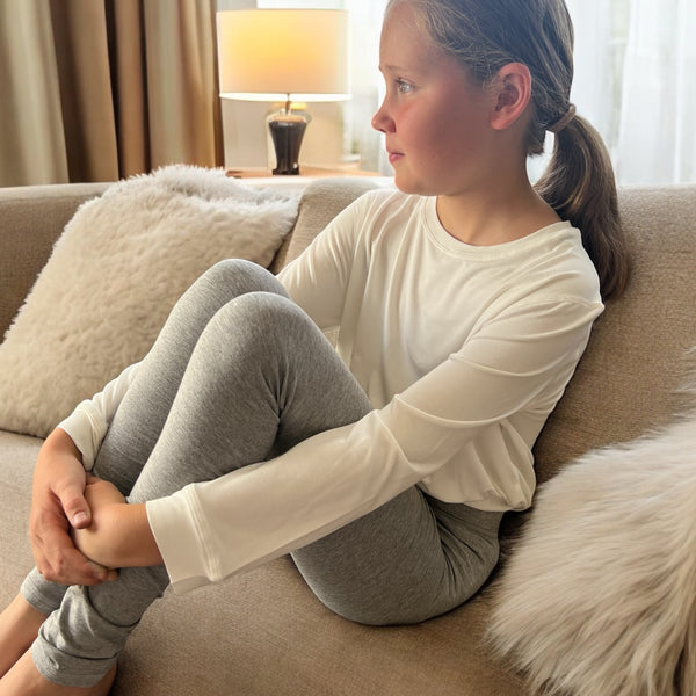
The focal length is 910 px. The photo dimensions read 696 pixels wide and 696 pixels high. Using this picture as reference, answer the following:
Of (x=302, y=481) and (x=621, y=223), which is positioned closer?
(x=302, y=481)

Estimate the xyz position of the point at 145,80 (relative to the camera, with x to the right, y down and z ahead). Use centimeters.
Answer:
(-64, -85, 287)

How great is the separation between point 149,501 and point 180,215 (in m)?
0.74

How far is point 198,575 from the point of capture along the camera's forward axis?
0.88 meters

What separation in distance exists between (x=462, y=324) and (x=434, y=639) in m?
0.36

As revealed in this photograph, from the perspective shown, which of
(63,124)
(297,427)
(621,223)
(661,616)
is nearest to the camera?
(661,616)

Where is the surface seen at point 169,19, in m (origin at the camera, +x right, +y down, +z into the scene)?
(-0.54, -1.00, 2.76)

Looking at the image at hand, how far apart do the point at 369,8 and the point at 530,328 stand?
204 cm

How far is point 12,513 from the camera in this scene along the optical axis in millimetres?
1203

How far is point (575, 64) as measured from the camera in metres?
2.37

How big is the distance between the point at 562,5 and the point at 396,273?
1.24 feet

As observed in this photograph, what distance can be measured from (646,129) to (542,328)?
1.59 metres

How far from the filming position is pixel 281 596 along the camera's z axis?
1053mm

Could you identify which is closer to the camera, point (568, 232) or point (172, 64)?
point (568, 232)

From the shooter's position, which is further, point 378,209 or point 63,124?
point 63,124

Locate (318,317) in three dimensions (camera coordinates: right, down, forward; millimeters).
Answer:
(-41, -43, 1261)

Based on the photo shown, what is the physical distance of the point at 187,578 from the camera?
2.86 feet

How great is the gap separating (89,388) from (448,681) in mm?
786

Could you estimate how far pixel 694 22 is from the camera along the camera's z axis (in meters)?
2.22

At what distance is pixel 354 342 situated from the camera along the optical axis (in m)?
1.25

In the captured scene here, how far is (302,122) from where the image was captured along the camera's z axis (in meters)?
2.55

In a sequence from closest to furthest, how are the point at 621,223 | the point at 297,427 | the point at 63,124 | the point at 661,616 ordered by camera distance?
the point at 661,616
the point at 297,427
the point at 621,223
the point at 63,124

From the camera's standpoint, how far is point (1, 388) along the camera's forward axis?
149 centimetres
